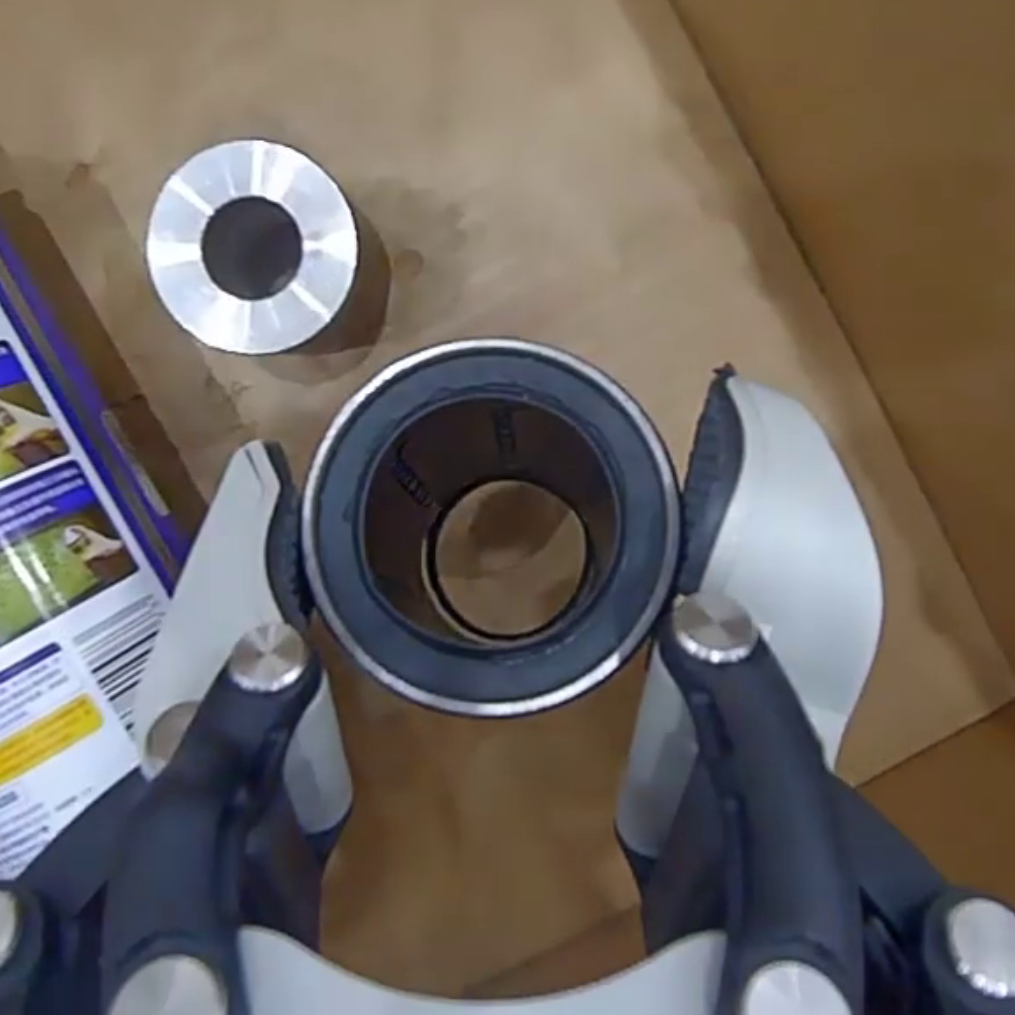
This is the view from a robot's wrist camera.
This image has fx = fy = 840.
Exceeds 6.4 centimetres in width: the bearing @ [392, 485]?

Nope

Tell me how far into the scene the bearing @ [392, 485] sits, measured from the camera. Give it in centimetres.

11.9 centimetres

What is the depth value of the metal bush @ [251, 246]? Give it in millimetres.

155 millimetres

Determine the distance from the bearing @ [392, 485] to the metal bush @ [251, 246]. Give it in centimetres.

6.4 centimetres

